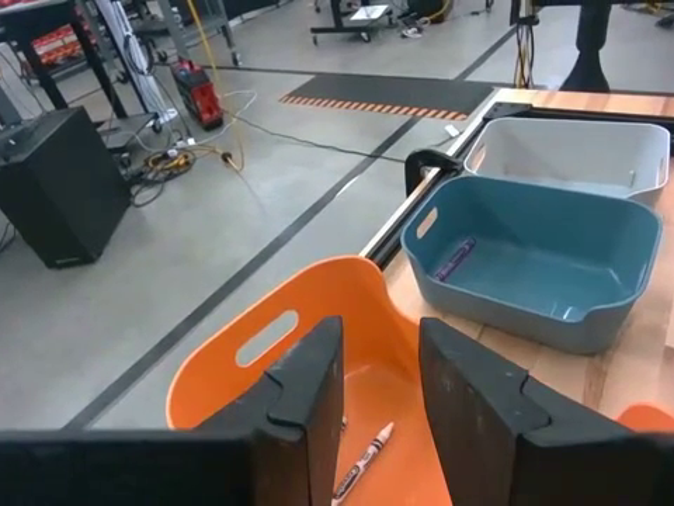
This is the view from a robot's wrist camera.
Figure out whether pixel (x=104, y=277) or pixel (x=486, y=286) is nearer the camera. -> pixel (x=486, y=286)
Is the purple crayon near (x=452, y=259) further away from the camera than pixel (x=239, y=66)? -> no
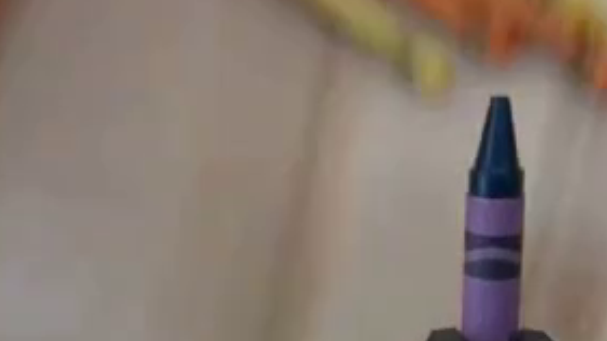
Figure out whether the purple crayon near (x=491, y=236) or pixel (x=601, y=132) is nearer the camera. -> purple crayon near (x=491, y=236)
Is pixel (x=450, y=335) further away from the camera than pixel (x=474, y=59)? -> no
